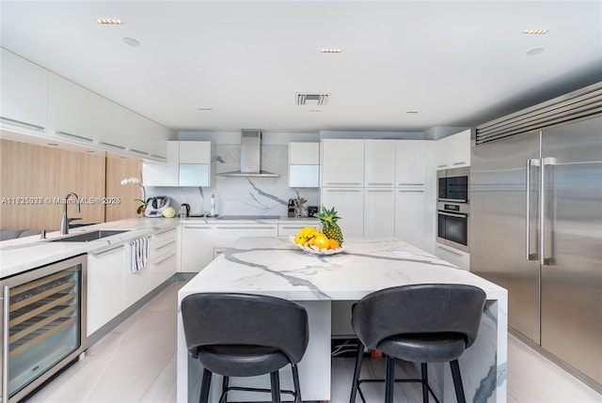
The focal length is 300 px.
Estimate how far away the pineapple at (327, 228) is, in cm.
212.5
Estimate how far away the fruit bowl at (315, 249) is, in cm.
199.8
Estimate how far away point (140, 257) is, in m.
3.088
